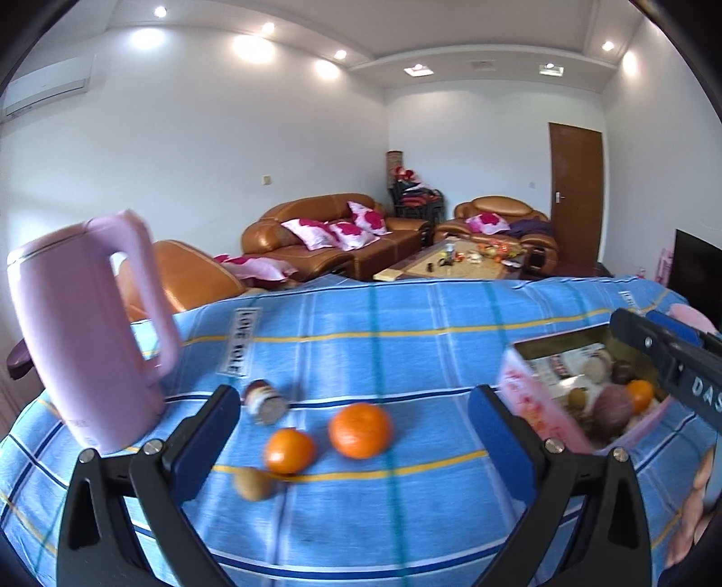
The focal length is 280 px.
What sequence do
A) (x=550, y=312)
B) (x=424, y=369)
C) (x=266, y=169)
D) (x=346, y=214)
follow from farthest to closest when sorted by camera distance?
(x=346, y=214) → (x=266, y=169) → (x=550, y=312) → (x=424, y=369)

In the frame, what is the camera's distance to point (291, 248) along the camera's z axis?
2.161 m

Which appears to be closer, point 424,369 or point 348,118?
point 424,369

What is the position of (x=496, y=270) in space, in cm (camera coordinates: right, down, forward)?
(87.9, -23.6, 152.7)

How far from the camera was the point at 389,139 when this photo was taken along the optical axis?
3.944 metres

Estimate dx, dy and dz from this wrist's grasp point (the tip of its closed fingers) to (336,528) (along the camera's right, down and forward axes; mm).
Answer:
(-10, 107, 7)

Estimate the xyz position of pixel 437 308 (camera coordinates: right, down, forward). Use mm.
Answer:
(102, -1, 321)

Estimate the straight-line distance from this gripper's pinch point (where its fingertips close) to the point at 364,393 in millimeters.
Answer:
129

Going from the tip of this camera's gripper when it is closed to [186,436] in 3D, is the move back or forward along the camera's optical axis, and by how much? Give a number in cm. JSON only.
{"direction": "back", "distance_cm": 6.2}

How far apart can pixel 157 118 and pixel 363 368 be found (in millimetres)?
2372

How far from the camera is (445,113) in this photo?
3.290 meters

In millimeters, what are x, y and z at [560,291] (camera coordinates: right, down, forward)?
(304, -26, 322)

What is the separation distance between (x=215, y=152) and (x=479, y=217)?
117.61 inches

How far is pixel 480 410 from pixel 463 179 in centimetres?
432.1

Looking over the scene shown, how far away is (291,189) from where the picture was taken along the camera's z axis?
8.643ft

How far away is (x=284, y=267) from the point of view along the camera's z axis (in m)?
1.501

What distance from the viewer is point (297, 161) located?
2608 millimetres

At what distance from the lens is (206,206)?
1938 millimetres

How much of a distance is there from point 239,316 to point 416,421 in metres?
0.237

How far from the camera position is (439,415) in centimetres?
22.3

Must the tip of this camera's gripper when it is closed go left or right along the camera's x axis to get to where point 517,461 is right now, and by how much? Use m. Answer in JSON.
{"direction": "right", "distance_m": 0.050}

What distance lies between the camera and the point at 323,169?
2.939 m

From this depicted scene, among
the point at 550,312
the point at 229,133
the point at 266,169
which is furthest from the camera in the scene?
the point at 266,169

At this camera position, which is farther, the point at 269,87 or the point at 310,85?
the point at 310,85

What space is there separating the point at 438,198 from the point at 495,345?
12.870ft

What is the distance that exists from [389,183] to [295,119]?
2000mm

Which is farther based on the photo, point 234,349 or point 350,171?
point 350,171
